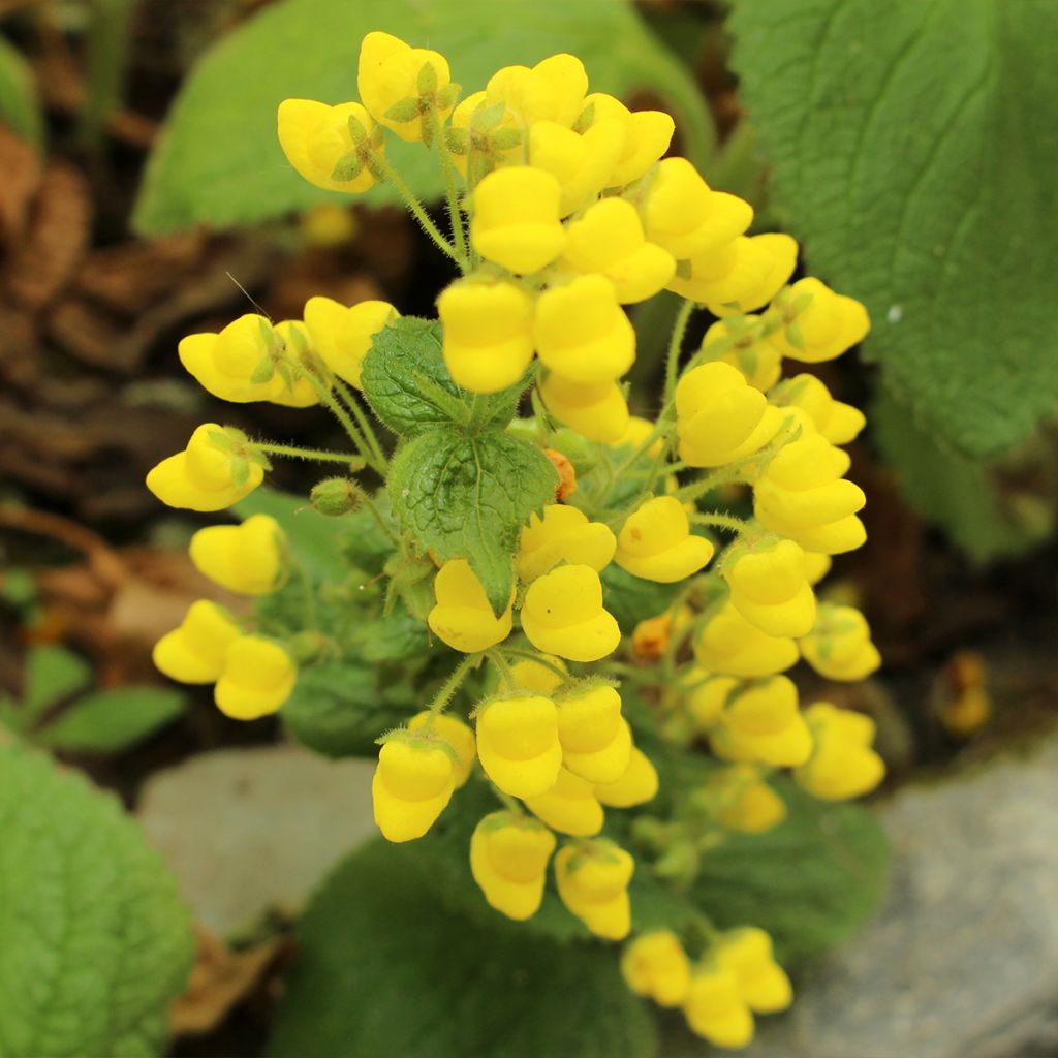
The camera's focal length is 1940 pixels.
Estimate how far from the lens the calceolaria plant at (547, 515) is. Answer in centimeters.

36.4 centimeters.

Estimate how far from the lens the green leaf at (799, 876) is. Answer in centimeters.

53.4 centimeters.

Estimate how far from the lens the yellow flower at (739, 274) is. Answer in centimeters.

37.0 centimeters.

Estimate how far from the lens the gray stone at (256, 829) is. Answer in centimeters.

58.0 centimeters.

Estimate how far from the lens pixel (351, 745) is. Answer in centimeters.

44.1 centimeters.

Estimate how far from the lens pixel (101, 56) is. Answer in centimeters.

70.1 centimeters.

